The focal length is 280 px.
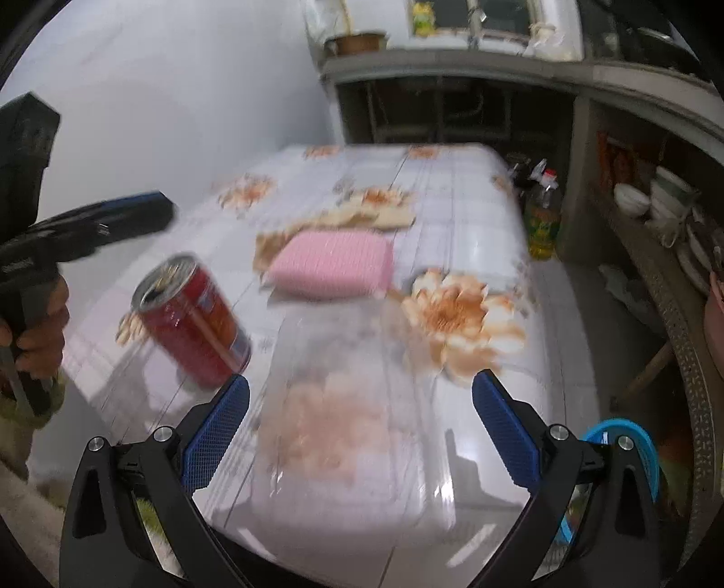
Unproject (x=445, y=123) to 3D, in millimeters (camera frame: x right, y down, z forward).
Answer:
(435, -876, 1142)

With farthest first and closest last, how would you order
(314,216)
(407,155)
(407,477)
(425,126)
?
(425,126), (407,155), (314,216), (407,477)

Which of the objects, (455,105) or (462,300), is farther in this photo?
(455,105)

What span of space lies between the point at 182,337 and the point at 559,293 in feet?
3.407

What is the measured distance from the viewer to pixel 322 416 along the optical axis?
170mm

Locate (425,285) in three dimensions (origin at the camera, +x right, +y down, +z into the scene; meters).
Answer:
(0.059, -0.012, 0.242)

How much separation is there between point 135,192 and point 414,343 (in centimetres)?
53.3

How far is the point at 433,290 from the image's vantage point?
23.6 centimetres

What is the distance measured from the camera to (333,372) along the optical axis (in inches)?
7.65

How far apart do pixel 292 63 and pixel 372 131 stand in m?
0.783

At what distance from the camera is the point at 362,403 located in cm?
17.3

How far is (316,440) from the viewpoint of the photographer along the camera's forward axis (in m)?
0.158

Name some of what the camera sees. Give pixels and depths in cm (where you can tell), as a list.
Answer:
- pink sponge [331, 263]: 23.7 cm
- blurred clear plastic container [344, 434]

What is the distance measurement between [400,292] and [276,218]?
0.824ft

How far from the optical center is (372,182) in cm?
44.3

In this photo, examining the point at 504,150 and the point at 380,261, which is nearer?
the point at 380,261

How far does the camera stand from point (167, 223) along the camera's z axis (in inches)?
4.40

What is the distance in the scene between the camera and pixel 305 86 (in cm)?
80.7
